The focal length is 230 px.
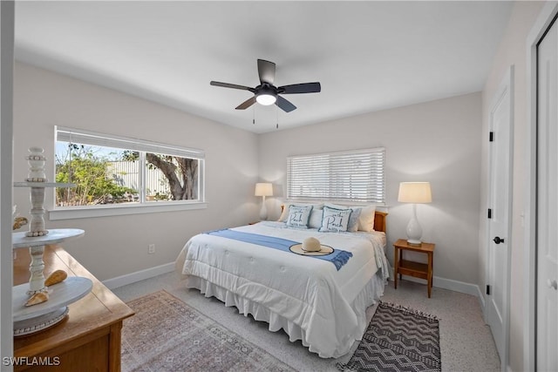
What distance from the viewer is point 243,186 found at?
4789 millimetres

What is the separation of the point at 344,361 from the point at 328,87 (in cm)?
278

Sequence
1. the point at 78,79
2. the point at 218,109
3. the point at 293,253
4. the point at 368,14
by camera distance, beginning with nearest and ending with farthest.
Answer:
the point at 368,14
the point at 293,253
the point at 78,79
the point at 218,109

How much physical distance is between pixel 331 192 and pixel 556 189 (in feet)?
10.1

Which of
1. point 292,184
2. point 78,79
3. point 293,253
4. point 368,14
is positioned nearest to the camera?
point 368,14

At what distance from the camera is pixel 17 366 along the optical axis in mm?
716

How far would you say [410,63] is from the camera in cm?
226

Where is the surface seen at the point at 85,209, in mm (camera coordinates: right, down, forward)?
(-2323, 282, 2719)

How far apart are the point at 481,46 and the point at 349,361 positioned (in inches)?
114

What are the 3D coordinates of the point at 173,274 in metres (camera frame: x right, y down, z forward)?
(-1.59, 1.33, 3.41)

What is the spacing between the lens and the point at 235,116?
389 cm

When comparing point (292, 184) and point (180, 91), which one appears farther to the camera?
point (292, 184)

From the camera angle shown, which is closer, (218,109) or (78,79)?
(78,79)

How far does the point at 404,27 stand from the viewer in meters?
1.78

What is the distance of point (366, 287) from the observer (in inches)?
98.7

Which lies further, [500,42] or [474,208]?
[474,208]

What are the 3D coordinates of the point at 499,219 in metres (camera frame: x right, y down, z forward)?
(1.93, 0.29, 1.99)

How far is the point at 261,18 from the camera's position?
1696 mm

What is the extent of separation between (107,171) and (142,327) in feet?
6.74

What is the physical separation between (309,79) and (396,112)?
1.65m

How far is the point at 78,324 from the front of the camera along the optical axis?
2.86ft

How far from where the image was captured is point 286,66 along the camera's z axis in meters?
2.33

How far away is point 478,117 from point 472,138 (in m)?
0.26
